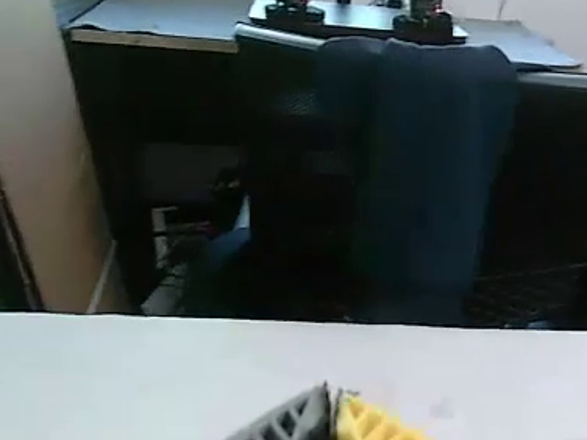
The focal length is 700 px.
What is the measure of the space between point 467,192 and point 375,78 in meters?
0.108

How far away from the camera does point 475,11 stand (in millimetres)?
1950

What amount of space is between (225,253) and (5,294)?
446mm

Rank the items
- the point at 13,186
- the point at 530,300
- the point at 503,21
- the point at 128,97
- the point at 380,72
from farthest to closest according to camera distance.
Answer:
the point at 503,21, the point at 128,97, the point at 13,186, the point at 530,300, the point at 380,72

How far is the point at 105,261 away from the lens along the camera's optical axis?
142.6cm

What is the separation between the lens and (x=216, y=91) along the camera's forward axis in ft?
5.336

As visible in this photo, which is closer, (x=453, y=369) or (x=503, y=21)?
(x=453, y=369)

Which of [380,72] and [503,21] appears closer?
[380,72]

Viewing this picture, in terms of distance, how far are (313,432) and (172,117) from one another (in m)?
1.594

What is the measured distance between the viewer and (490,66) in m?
0.508

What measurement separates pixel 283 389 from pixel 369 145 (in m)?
0.192

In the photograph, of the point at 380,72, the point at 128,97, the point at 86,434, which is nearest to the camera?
the point at 86,434

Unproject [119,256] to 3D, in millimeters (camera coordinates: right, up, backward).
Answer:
(-360, -78, -1524)

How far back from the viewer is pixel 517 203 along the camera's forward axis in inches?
24.48

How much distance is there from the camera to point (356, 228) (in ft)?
1.796

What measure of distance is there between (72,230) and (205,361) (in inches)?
33.88

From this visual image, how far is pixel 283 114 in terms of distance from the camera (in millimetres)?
592

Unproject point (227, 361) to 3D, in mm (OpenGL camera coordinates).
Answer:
(-44, -94, -473)

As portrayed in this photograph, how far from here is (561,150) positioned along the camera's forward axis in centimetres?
58.5

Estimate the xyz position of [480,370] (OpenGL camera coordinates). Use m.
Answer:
(0.125, -0.102, -0.460)

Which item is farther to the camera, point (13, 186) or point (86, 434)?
point (13, 186)

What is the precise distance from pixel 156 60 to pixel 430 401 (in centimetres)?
131.1

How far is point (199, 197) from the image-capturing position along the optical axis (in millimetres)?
1736
